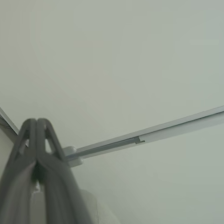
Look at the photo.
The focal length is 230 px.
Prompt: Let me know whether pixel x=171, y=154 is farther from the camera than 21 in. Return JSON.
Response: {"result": true}

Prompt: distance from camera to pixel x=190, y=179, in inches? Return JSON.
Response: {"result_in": 43.9}

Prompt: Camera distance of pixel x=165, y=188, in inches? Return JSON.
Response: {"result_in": 45.1}

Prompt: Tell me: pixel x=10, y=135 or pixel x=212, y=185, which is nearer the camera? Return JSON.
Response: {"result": "pixel x=10, y=135"}

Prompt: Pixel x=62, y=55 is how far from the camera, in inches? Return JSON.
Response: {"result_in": 26.8}

